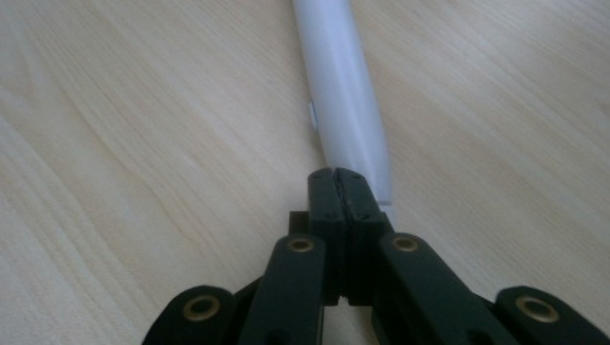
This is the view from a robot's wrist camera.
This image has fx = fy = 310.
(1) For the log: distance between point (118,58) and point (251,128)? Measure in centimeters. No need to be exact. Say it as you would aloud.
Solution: Seven centimetres.
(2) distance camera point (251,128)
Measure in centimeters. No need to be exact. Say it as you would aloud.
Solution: Fourteen centimetres.
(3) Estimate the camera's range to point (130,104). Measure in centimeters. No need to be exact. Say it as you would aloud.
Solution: Fourteen centimetres.
